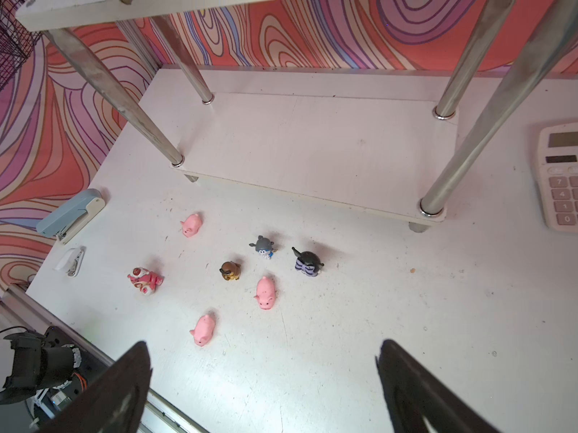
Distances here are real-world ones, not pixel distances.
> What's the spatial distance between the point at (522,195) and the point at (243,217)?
0.464 m
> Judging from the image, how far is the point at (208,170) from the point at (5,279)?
0.597 m
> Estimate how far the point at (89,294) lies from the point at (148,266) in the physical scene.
0.153 m
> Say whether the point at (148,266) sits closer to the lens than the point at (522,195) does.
No
